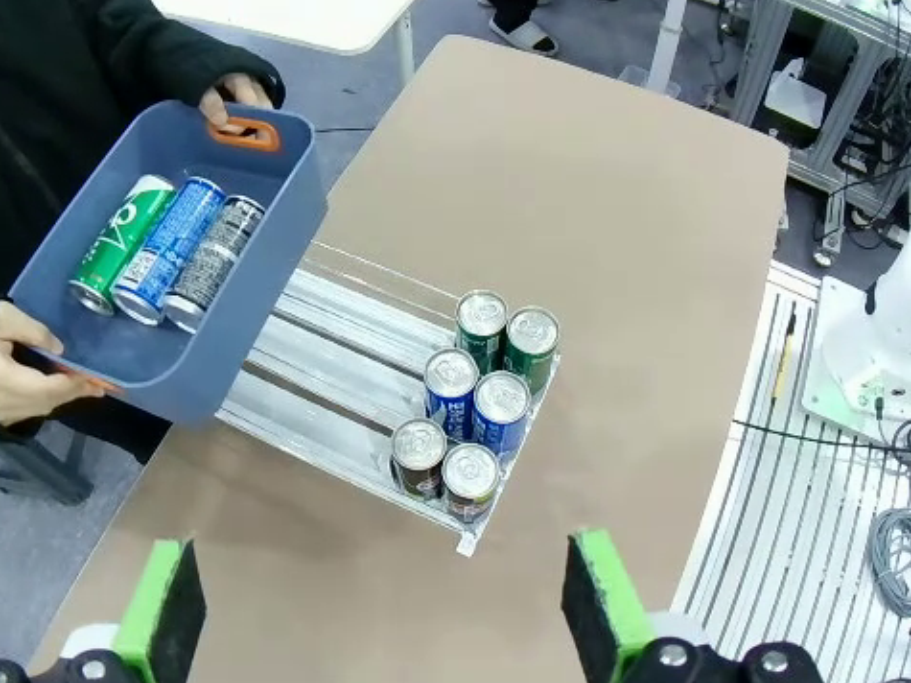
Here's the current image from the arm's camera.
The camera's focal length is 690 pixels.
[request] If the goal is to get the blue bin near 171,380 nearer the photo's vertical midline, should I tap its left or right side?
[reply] left
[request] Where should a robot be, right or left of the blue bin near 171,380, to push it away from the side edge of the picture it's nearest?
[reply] left
